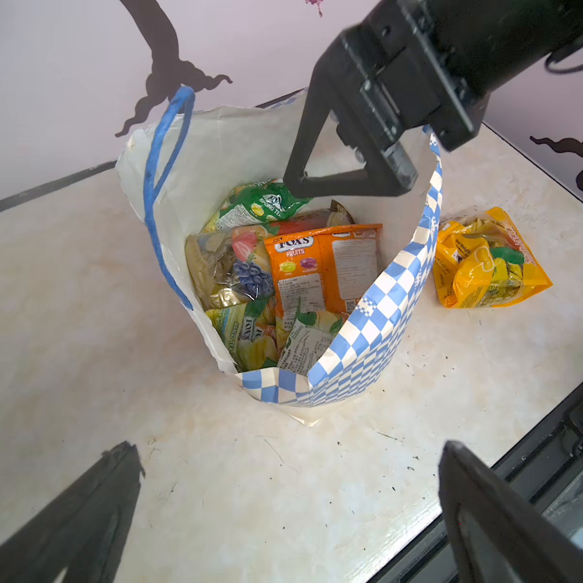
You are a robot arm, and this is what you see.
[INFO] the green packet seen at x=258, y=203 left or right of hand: Left
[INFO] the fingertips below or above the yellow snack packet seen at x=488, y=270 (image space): Below
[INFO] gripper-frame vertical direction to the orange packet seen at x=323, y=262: Down
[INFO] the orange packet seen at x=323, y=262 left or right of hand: Right
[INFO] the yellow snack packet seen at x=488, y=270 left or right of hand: Right
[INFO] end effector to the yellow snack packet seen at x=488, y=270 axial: 0.334 metres
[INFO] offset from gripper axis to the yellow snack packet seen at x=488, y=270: 0.276 metres to the right; 0.100 metres down
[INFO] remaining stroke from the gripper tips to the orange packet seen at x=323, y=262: 0.265 metres
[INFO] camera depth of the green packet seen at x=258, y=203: 0.397 metres
